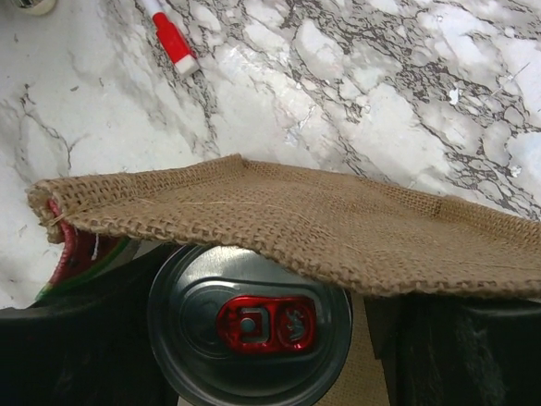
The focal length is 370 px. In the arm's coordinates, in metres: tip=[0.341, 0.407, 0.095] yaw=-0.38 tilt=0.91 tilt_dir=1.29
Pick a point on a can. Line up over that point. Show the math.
Can: pixel (199, 305)
Spot straight below the gripper: (281, 230)
Gap right in the picture ~ -0.014 m
Gap up in the picture ~ -0.014 m
Picture right, in the arm's axes = (cos(yaw), sin(yaw)) = (cos(-0.38), sin(-0.38)) = (0.929, -0.371)
Picture up, in the arm's axes = (-sin(yaw), cos(yaw)) = (0.371, 0.929)
Move = gap right * picture right + gap up * picture up = -0.014 * (0.929, -0.371) + (-0.014) * (0.371, 0.929) = (-0.018, -0.008) m
New position = tip + move = (0.341, 0.407) + (-0.018, -0.008) = (0.323, 0.399) m
Length of the move = sqrt((-0.018)**2 + (-0.008)**2) = 0.01970 m
Lined up to begin with (within 0.02 m)? 0.01970 < 0.02, so yes
